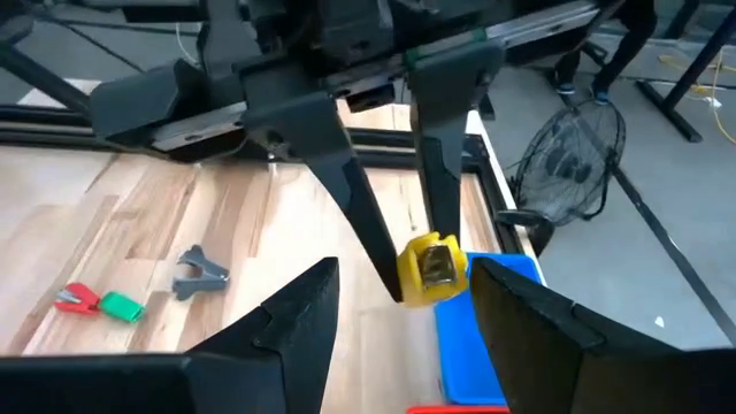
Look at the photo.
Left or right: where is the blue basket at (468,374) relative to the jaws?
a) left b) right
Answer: b) right
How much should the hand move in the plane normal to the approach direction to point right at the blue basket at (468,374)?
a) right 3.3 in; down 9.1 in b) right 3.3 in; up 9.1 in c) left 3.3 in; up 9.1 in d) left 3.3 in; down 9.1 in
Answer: a) right 3.3 in; down 9.1 in
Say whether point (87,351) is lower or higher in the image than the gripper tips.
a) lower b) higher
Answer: a) lower
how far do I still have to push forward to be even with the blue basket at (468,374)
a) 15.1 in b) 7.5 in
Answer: b) 7.5 in
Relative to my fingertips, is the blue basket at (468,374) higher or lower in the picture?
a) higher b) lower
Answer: b) lower
